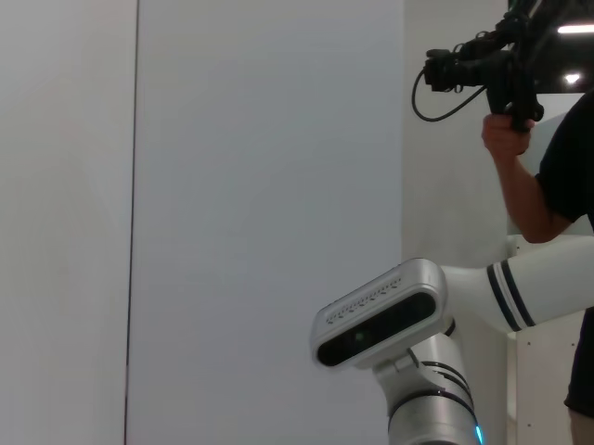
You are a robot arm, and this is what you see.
The point at (193, 372) lies at roughly 809mm from the camera.
Relative to the camera, the point at (210, 61) sits at a depth of 817mm.
The segment joining the point at (273, 45) and the point at (192, 290) has a length of 371mm.
Relative to the camera, the point at (273, 45) sits at a depth of 814mm.
From where the picture was taken, the point at (396, 144) is about 805mm away.
The 3D distance between the point at (193, 372) and the point at (181, 216) comes to 224mm.
